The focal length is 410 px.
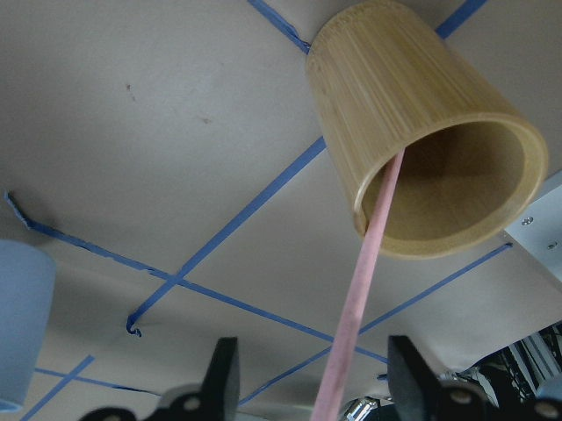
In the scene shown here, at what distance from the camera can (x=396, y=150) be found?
150 millimetres

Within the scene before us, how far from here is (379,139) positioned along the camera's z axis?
0.518 ft

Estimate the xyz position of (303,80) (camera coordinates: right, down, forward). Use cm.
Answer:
(1.3, -8.5, 26.5)

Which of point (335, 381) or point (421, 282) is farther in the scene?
point (421, 282)

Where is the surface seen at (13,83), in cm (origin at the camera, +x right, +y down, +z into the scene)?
(-16.1, -7.6, 24.3)

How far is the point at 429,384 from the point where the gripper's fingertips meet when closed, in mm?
53

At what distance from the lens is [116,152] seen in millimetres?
286

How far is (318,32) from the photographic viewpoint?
245 millimetres

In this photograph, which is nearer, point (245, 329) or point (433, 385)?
point (433, 385)

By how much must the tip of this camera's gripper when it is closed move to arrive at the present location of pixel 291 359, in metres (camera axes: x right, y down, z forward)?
(0.000, 0.139, 0.378)

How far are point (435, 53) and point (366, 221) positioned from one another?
0.082m

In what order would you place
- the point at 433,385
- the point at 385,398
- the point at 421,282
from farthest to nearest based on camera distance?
the point at 385,398 > the point at 421,282 > the point at 433,385

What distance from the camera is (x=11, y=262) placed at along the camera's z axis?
28.2 cm

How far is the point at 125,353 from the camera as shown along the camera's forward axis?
0.479 m

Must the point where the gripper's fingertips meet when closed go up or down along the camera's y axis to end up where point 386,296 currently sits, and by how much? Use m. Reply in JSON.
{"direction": "down", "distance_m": 0.040}

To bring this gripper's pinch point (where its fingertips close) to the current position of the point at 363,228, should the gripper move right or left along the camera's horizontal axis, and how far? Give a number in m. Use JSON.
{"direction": "right", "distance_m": 0.024}

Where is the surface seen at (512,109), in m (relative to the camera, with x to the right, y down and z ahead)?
(0.087, -0.038, 0.154)

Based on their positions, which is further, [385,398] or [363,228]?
[385,398]

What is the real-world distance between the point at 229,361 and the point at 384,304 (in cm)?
36.9

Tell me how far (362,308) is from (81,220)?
253 mm

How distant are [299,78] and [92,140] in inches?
5.71

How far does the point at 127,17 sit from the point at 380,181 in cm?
16.5

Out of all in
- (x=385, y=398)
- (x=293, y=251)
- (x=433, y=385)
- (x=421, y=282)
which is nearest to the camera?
(x=433, y=385)

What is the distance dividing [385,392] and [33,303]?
0.553 meters

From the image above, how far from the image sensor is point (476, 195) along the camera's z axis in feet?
0.666

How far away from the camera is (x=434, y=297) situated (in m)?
0.474

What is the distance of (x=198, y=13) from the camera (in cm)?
22.9
